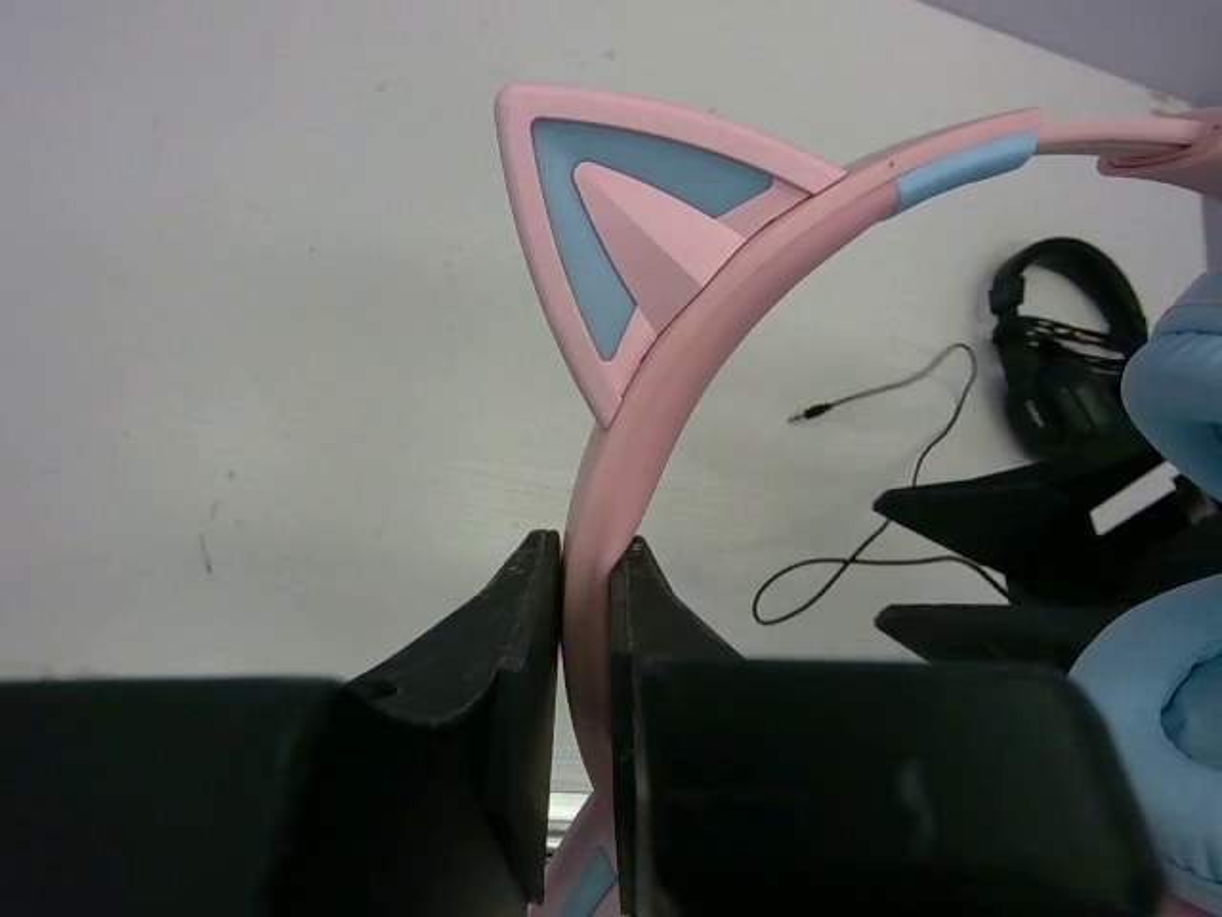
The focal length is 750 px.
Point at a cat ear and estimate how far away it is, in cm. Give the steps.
Location: (638, 195)
Edge pixels: (503, 92), (705, 281)
Span in pixels = √((705 - 503)² + (281 - 92)²) = 277 px
Physical span ≈ 4.3 cm
Depth = focal length × physical span / span in pixels = 750 × 4.3 / 277 = 11.6 cm
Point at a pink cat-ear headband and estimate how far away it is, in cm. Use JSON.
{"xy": [669, 220], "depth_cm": 11.7}
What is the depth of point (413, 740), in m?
0.045
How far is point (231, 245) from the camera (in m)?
0.466
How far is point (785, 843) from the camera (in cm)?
3.0
